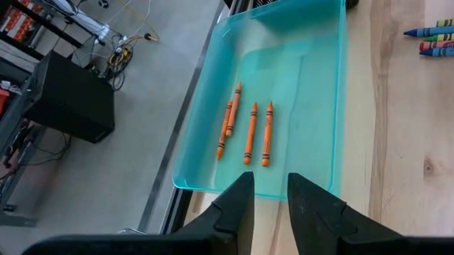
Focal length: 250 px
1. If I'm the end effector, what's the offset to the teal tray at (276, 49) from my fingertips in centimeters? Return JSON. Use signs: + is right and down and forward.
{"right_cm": 3.1, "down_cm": -5.4, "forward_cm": 31.0}
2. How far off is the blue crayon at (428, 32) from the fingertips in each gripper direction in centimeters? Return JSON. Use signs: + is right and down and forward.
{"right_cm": 18.5, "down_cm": -7.4, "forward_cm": 19.9}
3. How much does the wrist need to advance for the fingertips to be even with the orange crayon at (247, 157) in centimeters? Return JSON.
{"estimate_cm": 20.0}
